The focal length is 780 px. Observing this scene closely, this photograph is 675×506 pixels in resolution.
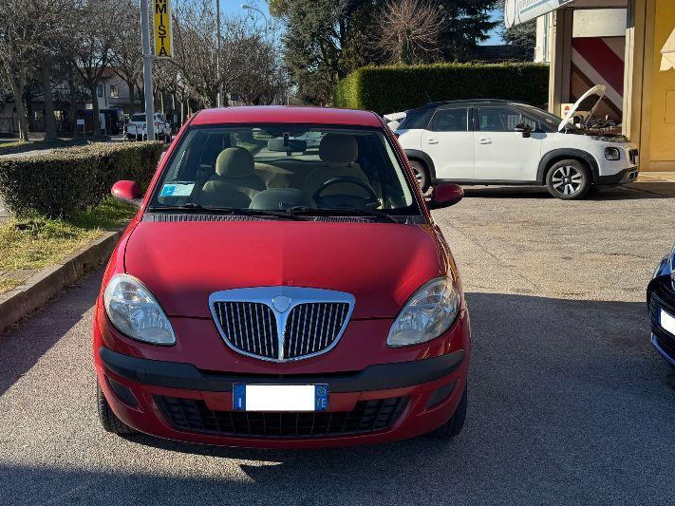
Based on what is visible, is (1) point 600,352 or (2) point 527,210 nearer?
(1) point 600,352

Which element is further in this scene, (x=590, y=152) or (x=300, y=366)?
(x=590, y=152)

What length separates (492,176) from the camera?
1349 cm

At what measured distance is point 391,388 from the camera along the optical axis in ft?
10.5

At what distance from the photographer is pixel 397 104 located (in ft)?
89.7

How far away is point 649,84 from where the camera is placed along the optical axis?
15.6m

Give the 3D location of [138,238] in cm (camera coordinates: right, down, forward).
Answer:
(-98, -7, 380)

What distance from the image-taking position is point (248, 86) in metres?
44.0

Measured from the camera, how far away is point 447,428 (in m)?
3.69

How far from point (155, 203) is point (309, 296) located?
1445mm

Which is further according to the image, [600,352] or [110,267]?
[600,352]

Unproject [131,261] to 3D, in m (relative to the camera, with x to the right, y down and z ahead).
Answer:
(-0.96, 0.04, 3.57)

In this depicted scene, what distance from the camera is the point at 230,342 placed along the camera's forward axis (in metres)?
3.18

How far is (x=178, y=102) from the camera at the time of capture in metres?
53.0

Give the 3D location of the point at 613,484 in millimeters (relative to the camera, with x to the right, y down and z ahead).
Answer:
(1181, 993, 3478)

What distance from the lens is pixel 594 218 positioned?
36.4 feet

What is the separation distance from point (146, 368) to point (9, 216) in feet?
27.7

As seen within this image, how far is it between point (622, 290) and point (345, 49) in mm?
39441

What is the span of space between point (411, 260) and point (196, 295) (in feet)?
3.29

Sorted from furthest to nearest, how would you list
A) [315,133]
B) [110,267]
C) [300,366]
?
1. [315,133]
2. [110,267]
3. [300,366]

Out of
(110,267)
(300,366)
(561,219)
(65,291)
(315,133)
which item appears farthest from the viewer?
(561,219)

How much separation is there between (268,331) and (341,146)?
1.81 metres

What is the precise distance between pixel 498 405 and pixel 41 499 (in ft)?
7.86
